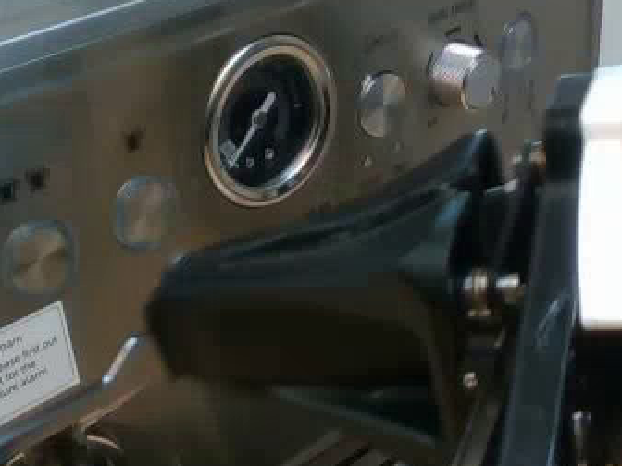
Of the two, point (458, 245) and point (73, 228), which is closest to the camera? point (458, 245)
Compute the depth of the pressure gauge at (267, 121) in camera coordinates. approx. 11.7 in
For this image, determine the depth of point (239, 343). approx. 8.7 in
